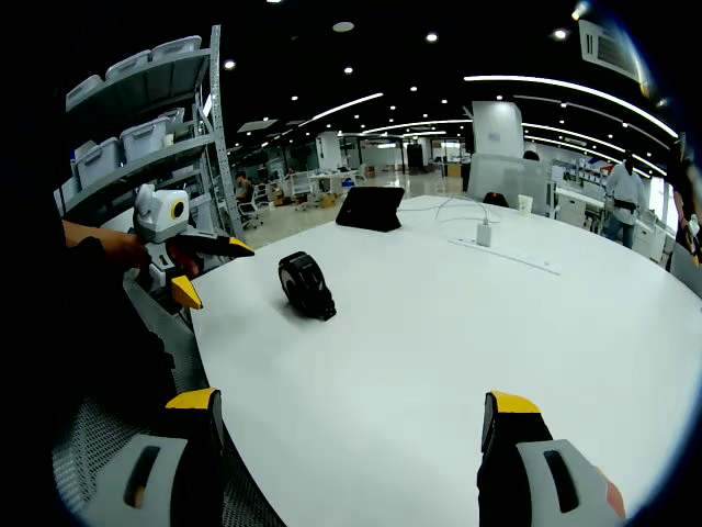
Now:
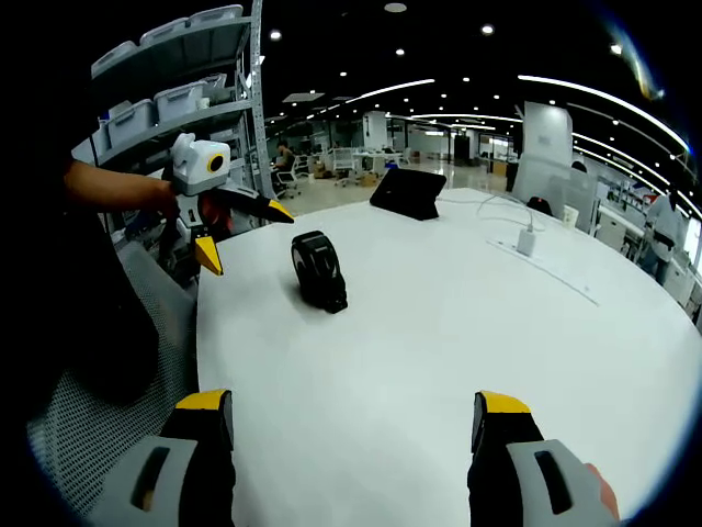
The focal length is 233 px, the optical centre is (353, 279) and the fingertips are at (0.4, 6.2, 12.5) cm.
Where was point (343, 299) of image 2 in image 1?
[331, 307]
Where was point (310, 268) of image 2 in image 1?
[300, 284]
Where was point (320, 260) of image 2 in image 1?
[308, 276]
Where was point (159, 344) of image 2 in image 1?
[173, 371]
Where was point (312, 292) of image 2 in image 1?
[304, 304]
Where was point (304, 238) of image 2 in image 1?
[291, 259]
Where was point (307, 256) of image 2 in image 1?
[296, 274]
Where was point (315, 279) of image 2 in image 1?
[305, 293]
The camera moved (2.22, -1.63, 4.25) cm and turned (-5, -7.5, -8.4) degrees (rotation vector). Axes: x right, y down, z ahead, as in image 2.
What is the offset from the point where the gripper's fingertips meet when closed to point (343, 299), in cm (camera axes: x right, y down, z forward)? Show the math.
In image 1: (331, 307)
Lens distortion: small
Without the rotation = (331, 307) rotated by (5, 7.5, 8.4) degrees = (359, 285)
Disparity in x = 359 - 343 = 16 px
Pixels from centre = 359 - 353 = 6 px
Depth = (focal length · move right - pixels from centre · move ahead) / disparity = (233 · 2.22 - 6 · 4.25) / 16 = (517.26 - 25.5) / 16 = 491.76 / 16 = 30.7 cm
Right of the camera = (x - centre x) · depth / focal length = (343 - 353) · 30.7 / 233 = -1.3 cm
Down from the camera = (y - centre y) · depth / focal length = (299 - 279) · 30.7 / 233 = 2.6 cm
Offset = (right, down, depth) - fingertips = (-1.3, 2.6, 30.7) - (0.4, 6.2, 12.5) = (-1.7, -3.6, 18.2) cm
Would closing now pinch that exact spot? no
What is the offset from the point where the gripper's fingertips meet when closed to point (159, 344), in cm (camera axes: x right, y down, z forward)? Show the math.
In image 1: (173, 371)
Lens distortion: too large to triangulate
Depth ≈ 21.4 cm
Right of the camera ≈ -25.0 cm
Down from the camera ≈ 8.3 cm
Offset = (right, down, depth) - fingertips = (-25.0, 8.3, 21.4) - (0.4, 6.2, 12.5) = (-25.4, 2.1, 8.9) cm
Would closing now pinch that exact spot? no
